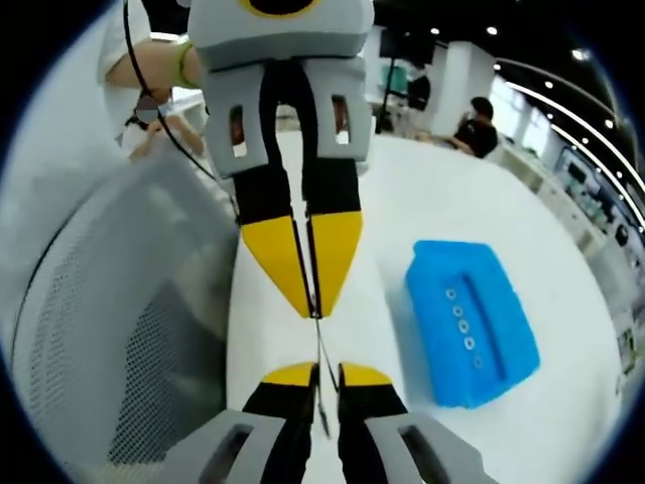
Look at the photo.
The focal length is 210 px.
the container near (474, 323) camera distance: 7.8in
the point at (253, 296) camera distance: 8.2in
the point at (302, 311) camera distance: 3.6in
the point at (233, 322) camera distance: 7.4in
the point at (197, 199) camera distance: 8.0in
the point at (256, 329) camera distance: 7.3in
